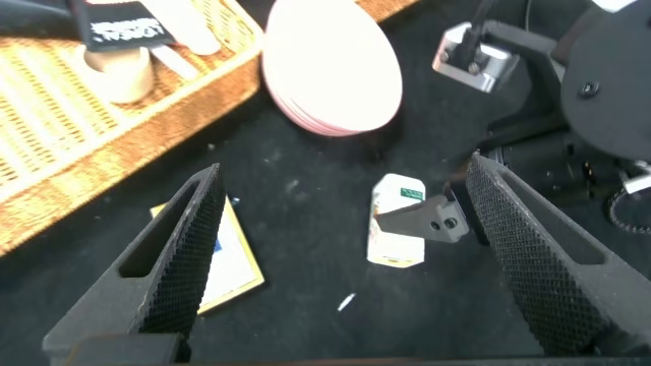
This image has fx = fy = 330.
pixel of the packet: (397, 247)
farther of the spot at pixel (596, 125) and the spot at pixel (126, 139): the spot at pixel (126, 139)
